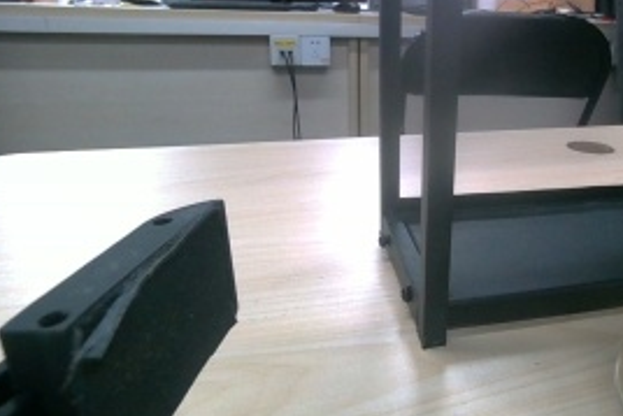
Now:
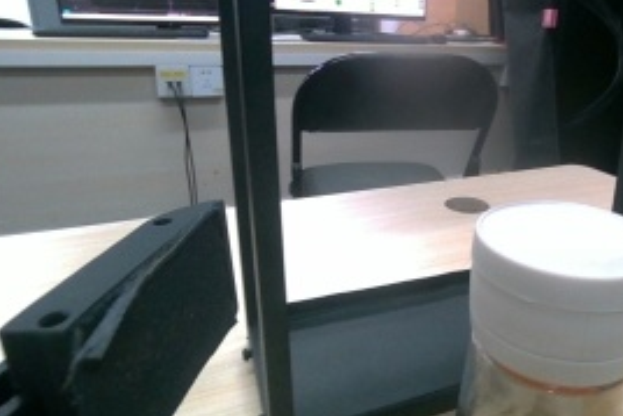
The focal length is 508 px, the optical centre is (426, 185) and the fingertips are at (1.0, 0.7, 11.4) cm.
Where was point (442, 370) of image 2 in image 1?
[594, 266]
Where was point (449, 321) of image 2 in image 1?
[594, 229]
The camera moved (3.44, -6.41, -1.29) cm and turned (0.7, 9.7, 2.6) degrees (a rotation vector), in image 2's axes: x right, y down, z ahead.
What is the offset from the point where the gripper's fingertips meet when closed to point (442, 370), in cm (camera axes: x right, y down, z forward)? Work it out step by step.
Match in image 1: (594, 266)
Lens distortion: small
Without the rotation = (594, 266) rotated by (-0.7, -9.7, -2.6) degrees = (507, 263)
Disparity in y = 263 - 370 = -107 px
Pixels from centre = 263 - 185 = 78 px
Depth = (focal length * move down - pixels from centre * move ahead) / disparity = (508 * (-6.41) - 78 * (-1.29)) / (-107) = (-3256.28 - (-100.62)) / (-107) = -3155.66 / (-107) = 29.5 cm
Right of the camera = (x - centre x) * depth / focal length = (442 - 426) * 29.5 / 508 = 0.9 cm
Down from the camera = (y - centre y) * depth / focal length = (370 - 185) * 29.5 / 508 = 10.7 cm
From the fingertips = (right, down, depth) - fingertips = (0.9, 10.7, 29.5) - (1.0, 0.7, 11.4) = (-0.1, 10.0, 18.1) cm
Would closing now pinch that exact spot? no
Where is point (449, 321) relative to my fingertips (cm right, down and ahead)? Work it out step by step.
Match in image 1: (594, 229)
Lens distortion: small
Without the rotation = (594, 229) rotated by (-0.7, -9.7, -2.6) degrees = (505, 228)
Disparity in y = 228 - 321 = -93 px
Pixels from centre = 228 - 185 = 43 px
Depth = (focal length * move down - pixels from centre * move ahead) / disparity = (508 * (-6.41) - 43 * (-1.29)) / (-93) = (-3256.28 - (-55.47)) / (-93) = -3200.81 / (-93) = 34.4 cm
Right of the camera = (x - centre x) * depth / focal length = (449 - 426) * 34.4 / 508 = 1.6 cm
Down from the camera = (y - centre y) * depth / focal length = (321 - 185) * 34.4 / 508 = 9.2 cm
From the fingertips = (right, down, depth) - fingertips = (1.6, 9.2, 34.4) - (1.0, 0.7, 11.4) = (0.6, 8.5, 23.0) cm
Would closing now pinch that exact spot? no
